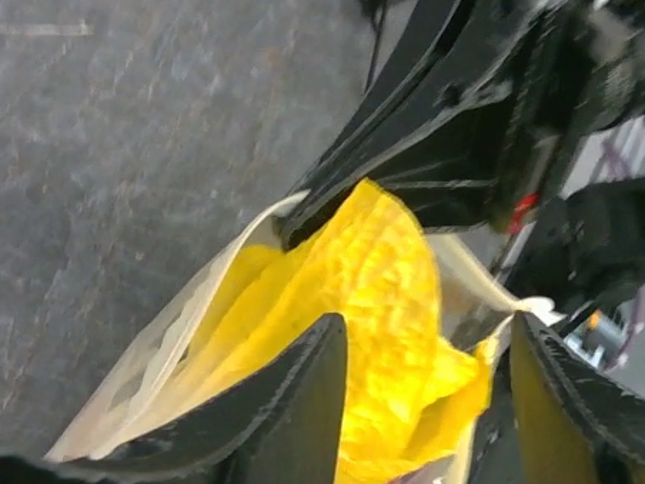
depth to pixel <44, 441> ... 393 millimeters
spatial distance pixel <481, 132> to pixel <494, 267> ... 343 millimeters
camera depth of pixel <196, 79> ... 519 millimeters
depth reading for pixel <481, 132> ... 217 millimeters
proximity winner pixel <494, 267> vs pixel <286, 330> ... Pixel <286, 330>
measured depth of pixel <16, 360> ... 405 millimeters
